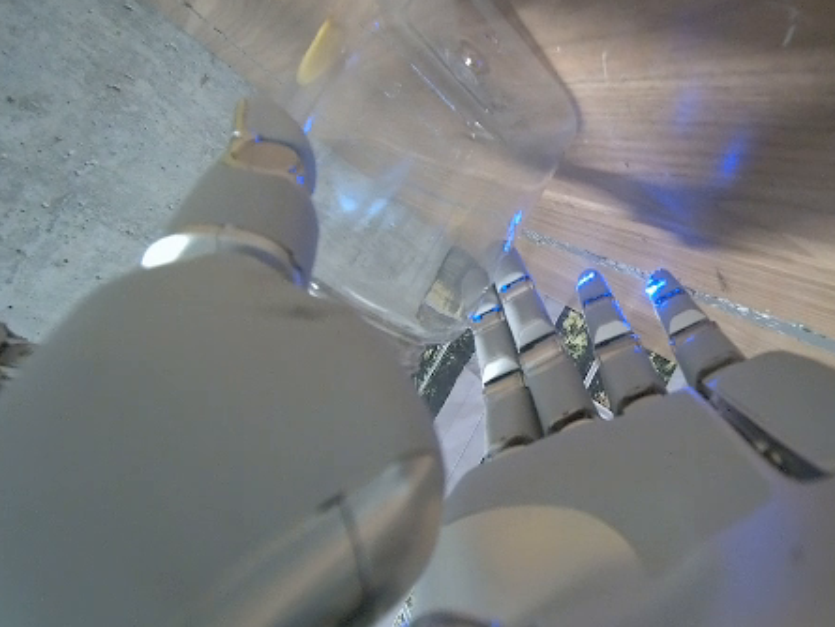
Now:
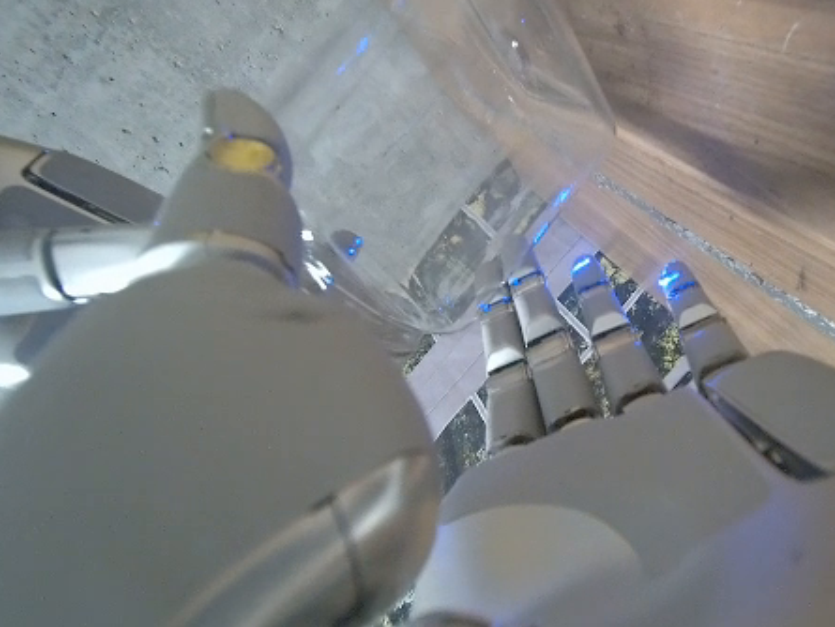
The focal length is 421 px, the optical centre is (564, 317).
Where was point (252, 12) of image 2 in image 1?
[197, 169]
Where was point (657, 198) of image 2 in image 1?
[583, 239]
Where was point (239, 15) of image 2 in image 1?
[185, 175]
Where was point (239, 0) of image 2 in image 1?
[183, 162]
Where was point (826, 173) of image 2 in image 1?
[689, 175]
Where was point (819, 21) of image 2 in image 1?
[618, 46]
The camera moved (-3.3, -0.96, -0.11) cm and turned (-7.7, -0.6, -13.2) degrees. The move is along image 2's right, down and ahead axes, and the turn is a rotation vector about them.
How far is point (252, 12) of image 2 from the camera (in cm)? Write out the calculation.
In image 1: (197, 169)
Lens distortion: small, but non-square pixels can throw off triangulation
Depth ~ 62.0 cm
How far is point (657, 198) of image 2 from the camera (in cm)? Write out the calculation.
In image 1: (583, 239)
Lens distortion: small, but non-square pixels can throw off triangulation
Depth ~ 30.2 cm
